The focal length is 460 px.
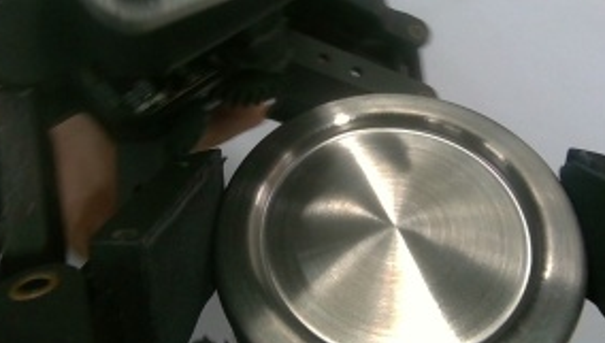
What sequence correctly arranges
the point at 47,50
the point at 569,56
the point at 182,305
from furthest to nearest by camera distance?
the point at 569,56 > the point at 47,50 > the point at 182,305

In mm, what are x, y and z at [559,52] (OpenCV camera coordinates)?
(194, -90, 327)

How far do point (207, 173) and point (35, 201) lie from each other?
3.5 centimetres

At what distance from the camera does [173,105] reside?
10.7cm

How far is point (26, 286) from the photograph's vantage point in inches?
2.66

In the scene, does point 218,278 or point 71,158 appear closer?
point 218,278

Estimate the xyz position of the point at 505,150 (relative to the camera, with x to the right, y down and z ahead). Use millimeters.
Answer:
(39, -4, 85)

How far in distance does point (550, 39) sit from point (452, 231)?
326 mm

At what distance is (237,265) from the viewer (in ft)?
0.260

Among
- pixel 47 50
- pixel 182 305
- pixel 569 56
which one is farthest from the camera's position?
pixel 569 56

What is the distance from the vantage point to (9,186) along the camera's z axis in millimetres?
92

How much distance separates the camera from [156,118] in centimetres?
10.7

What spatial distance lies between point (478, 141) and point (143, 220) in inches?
2.38

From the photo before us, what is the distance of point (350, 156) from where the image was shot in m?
0.087

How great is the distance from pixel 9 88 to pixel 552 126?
29.0cm

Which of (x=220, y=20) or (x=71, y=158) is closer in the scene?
(x=220, y=20)

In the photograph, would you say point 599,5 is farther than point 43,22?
Yes

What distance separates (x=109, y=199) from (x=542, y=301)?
95 millimetres

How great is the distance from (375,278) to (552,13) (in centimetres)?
36.8

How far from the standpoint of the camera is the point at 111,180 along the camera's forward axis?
0.369ft

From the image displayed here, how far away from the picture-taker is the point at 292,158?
8.7 centimetres

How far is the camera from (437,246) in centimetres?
7.8

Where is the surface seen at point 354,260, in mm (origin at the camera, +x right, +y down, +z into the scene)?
(9, 15, 78)
